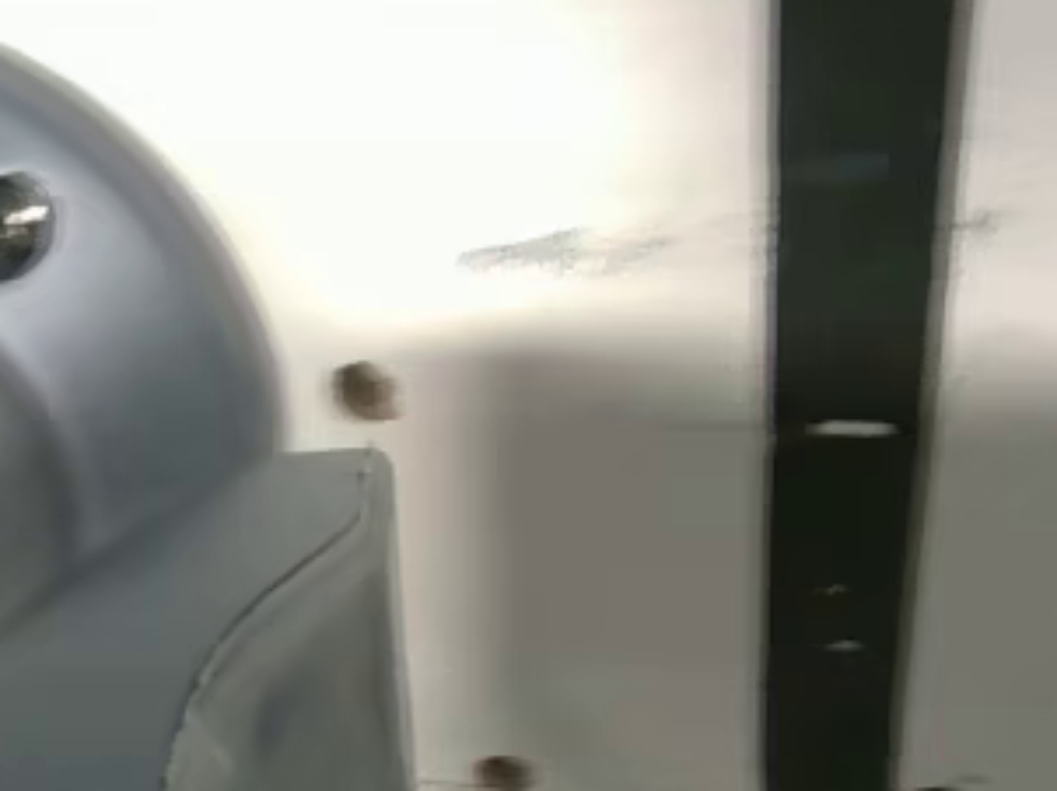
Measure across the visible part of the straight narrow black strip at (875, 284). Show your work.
Physical size ≈ 1.9 cm
Opposite edges: (772, 283), (940, 285)
Apparent size = √((940 - 772)² + (285 - 283)²) = 168 px
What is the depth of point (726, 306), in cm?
16.4
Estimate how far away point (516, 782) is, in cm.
22.2
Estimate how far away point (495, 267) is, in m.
0.17
